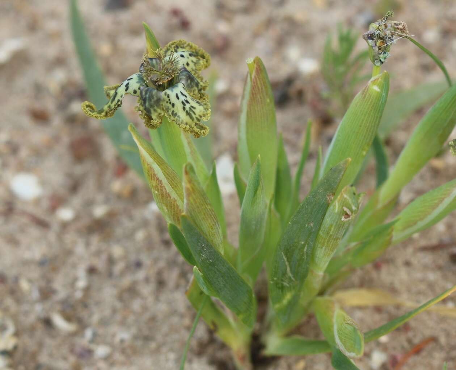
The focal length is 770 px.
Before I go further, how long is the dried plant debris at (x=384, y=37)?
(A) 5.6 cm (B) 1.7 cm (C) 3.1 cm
(B) 1.7 cm

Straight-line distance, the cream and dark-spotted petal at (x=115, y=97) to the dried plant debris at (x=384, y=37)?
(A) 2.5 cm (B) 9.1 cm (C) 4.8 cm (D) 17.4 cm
(B) 9.1 cm

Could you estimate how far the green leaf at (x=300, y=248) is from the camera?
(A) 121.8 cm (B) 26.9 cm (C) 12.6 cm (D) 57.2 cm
(B) 26.9 cm

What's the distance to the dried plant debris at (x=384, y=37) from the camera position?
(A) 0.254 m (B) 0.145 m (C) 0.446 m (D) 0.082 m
(A) 0.254 m

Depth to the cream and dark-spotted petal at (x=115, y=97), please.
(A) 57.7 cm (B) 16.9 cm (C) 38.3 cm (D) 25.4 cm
(D) 25.4 cm

